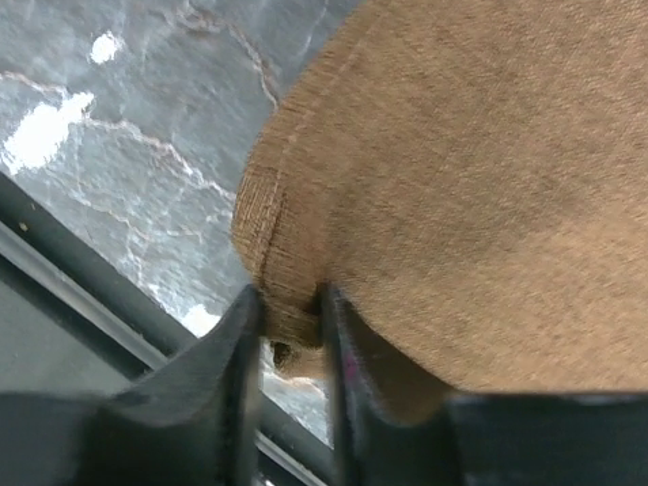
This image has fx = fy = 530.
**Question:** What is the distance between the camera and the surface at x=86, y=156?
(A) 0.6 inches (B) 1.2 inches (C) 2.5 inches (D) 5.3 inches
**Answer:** D

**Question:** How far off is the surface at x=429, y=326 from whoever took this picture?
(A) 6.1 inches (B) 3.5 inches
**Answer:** A

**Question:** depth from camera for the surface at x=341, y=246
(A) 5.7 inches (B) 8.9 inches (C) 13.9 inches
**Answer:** A

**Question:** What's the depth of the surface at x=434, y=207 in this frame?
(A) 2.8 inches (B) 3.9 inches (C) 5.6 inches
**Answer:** C

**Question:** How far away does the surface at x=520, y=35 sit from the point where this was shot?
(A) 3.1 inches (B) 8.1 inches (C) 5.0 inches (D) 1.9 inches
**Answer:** C

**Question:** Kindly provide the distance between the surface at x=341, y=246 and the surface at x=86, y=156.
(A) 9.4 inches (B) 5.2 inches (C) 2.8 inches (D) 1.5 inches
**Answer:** C

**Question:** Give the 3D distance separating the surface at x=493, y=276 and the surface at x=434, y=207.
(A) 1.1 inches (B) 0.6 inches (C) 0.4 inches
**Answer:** A

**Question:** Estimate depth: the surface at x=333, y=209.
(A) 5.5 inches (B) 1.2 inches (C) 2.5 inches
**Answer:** A

